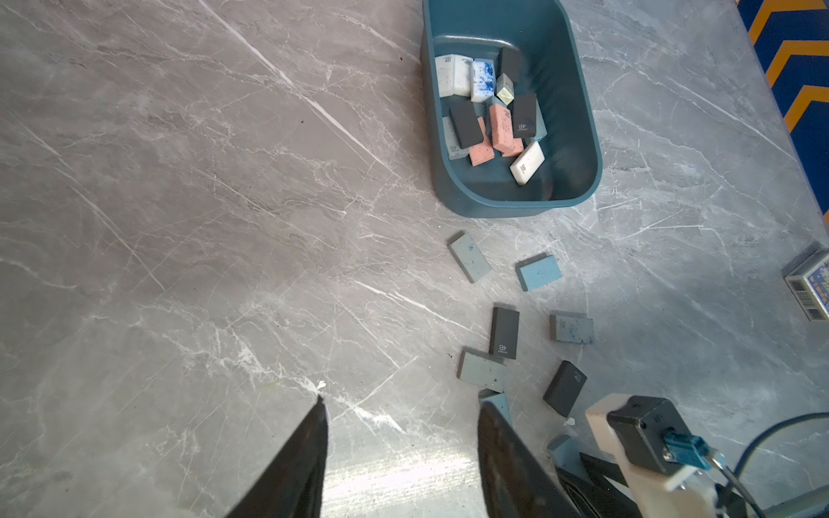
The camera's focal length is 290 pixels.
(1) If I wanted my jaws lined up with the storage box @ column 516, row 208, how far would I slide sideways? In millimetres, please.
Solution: 99 millimetres to the right
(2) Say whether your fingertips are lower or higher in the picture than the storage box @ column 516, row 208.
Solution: lower
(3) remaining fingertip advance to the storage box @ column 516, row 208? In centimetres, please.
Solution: about 18.5 centimetres
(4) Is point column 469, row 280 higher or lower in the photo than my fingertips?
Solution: higher
